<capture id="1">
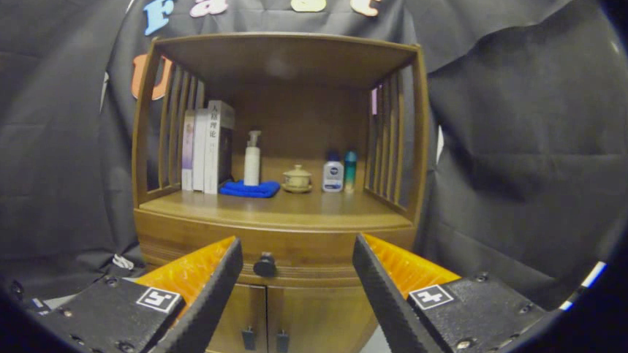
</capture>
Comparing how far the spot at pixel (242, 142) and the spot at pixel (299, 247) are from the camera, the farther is the spot at pixel (242, 142).
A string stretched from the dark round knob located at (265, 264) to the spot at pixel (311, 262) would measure 3.4 inches.
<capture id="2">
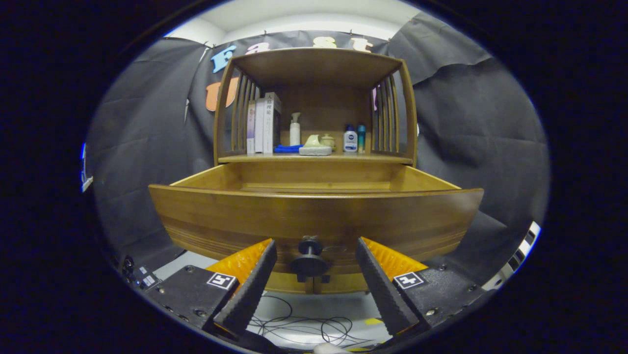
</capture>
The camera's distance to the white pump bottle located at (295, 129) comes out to 25.1 inches.
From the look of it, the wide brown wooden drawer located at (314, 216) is 5.9 inches from the camera.
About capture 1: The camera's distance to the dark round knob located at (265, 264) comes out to 14.7 inches.
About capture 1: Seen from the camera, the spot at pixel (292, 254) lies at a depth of 15.9 inches.
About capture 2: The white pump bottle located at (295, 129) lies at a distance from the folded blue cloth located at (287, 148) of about 5.1 inches.
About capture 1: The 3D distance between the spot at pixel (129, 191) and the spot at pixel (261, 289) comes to 34.5 inches.
